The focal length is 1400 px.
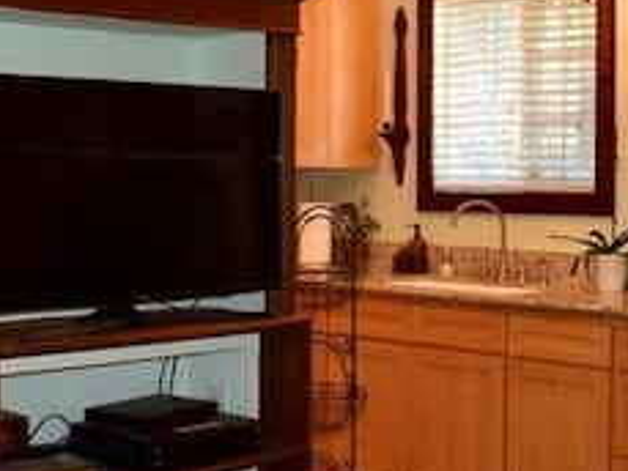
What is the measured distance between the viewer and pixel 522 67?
5.91 meters

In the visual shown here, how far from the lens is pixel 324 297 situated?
230 inches

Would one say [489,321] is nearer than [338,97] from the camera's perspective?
Yes

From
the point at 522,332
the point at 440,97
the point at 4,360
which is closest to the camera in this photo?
the point at 4,360

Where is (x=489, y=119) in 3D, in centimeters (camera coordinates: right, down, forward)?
(77, -51, 604)

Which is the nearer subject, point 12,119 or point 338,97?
point 12,119

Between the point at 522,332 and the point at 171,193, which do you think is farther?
the point at 522,332

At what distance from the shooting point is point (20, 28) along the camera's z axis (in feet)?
12.4

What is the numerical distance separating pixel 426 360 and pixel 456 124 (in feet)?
3.99

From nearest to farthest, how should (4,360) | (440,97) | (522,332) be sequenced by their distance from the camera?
(4,360)
(522,332)
(440,97)

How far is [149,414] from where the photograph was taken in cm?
365

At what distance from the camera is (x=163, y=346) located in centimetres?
389

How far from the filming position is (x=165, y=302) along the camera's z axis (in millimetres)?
3626

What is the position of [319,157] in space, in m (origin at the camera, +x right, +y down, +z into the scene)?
(0.03, -0.35, 6.23)

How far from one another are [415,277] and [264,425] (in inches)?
88.9

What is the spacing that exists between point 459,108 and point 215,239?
2.62 metres

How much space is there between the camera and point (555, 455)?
5.06 meters

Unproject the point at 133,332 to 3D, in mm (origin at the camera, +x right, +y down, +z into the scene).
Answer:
(-444, 239, 3488)

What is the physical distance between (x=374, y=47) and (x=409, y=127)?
400mm

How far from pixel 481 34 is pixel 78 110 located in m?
2.97

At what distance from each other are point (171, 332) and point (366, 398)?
2.27 meters

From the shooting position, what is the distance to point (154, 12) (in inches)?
141

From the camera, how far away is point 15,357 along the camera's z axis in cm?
319
